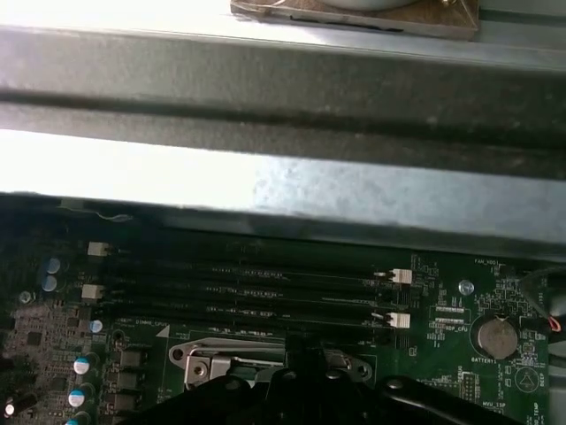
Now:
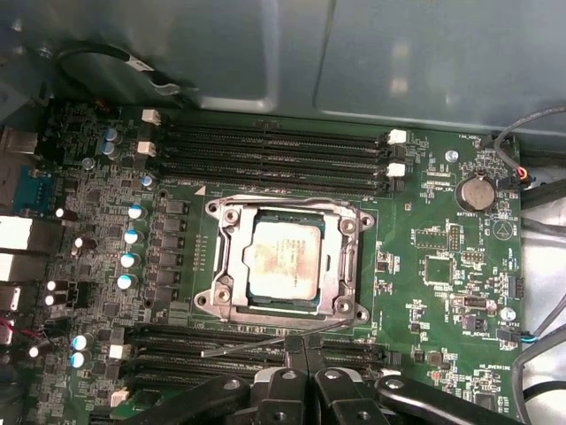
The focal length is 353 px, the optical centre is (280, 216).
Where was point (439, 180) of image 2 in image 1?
[450, 317]
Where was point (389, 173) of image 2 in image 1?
[391, 323]
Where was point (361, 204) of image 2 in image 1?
[356, 348]
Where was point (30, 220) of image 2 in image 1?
out of view
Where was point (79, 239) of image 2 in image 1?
[10, 405]
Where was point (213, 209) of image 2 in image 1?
[178, 356]
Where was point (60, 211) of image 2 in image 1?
out of view
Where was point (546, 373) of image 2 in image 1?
out of view
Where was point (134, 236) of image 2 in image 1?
[80, 398]
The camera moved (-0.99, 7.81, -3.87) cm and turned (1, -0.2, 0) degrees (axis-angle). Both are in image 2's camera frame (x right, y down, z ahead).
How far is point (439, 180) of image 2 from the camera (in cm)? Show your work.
In image 1: (450, 317)
Lens distortion: small
With the camera's turn undone = (450, 317) rotated by (-1, 0.2, 0) degrees = (452, 324)
Shift in y = 324 - 180 = 144 px
Pixels from centre = 324 - 216 = 108 px
Depth = (focal length * move down - pixels from centre * move ahead) / shift = (353 * 7.81 - 108 * (-3.87)) / 144 = (2756.93 - (-417.96)) / 144 = 3174.89 / 144 = 22.0 cm
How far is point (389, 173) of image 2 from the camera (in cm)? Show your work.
In image 1: (391, 323)
Lens distortion: small
With the camera's turn undone = (391, 323) rotated by (-1, 0.2, 0) degrees = (393, 330)
Shift in y = 330 - 173 = 157 px
Pixels from centre = 330 - 216 = 114 px
Depth = (focal length * move down - pixels from centre * move ahead) / shift = (353 * 7.81 - 114 * (-3.87)) / 157 = (2756.93 - (-441.18)) / 157 = 3198.11 / 157 = 20.4 cm
